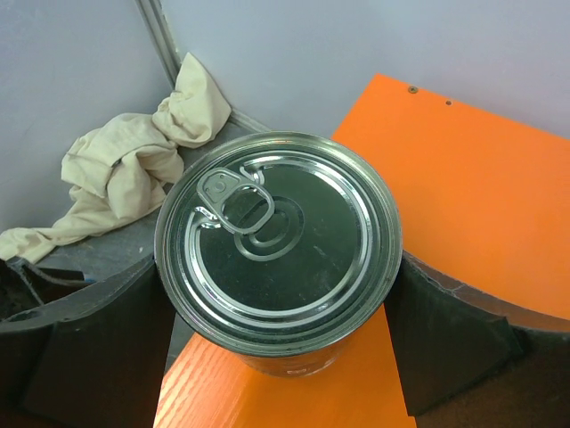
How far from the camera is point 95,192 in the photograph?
2.001 ft

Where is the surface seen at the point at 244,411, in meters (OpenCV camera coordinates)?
(-0.022, 0.108, 0.190)

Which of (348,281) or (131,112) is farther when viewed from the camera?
(131,112)

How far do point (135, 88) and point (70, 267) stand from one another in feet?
1.26

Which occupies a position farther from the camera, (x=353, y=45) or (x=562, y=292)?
(x=353, y=45)

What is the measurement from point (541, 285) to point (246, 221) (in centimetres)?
20.3

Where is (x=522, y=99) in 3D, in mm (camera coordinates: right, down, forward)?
(266, -129, 385)

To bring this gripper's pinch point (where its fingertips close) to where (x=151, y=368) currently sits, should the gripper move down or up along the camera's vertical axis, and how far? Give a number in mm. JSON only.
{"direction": "down", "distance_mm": 32}

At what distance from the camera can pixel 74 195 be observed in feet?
2.02

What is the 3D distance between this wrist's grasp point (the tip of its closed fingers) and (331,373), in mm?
92

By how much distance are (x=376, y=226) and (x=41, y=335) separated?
0.10 meters

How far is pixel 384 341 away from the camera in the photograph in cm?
20.5

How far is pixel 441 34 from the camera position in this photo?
0.38m

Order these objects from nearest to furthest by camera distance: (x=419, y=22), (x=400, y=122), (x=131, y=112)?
(x=400, y=122)
(x=419, y=22)
(x=131, y=112)

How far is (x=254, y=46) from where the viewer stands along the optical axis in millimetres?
577

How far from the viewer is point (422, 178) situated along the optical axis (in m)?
0.26

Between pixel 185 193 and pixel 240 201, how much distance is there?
21 mm

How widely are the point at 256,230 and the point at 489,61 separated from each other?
1.269 ft

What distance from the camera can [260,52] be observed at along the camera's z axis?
0.58m

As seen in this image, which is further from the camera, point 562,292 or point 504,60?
point 504,60

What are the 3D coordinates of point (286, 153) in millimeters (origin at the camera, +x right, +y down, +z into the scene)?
(1, -23, 129)

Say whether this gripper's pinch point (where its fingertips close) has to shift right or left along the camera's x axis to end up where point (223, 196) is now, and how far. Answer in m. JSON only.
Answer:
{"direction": "left", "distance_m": 0.020}

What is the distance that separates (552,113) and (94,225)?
698 mm

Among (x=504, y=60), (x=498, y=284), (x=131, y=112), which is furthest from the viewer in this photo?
(x=131, y=112)

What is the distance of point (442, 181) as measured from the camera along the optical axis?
0.26 meters

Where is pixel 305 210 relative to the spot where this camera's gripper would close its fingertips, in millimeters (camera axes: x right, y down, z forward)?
(9, -18, -28)

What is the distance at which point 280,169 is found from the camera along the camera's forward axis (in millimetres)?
128
